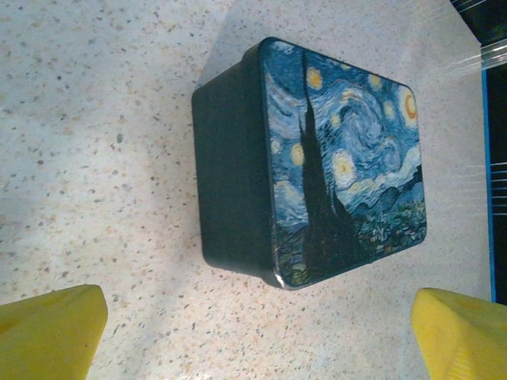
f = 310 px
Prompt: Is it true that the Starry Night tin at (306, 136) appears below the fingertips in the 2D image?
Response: no

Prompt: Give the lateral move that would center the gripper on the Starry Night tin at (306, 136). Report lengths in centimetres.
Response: right by 2.6 centimeters

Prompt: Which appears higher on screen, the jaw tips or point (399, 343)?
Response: the jaw tips

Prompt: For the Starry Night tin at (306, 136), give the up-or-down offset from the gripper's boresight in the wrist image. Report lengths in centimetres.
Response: up by 2.3 centimeters

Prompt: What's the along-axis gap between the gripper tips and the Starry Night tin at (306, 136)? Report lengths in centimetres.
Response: approx. 9.4 centimeters

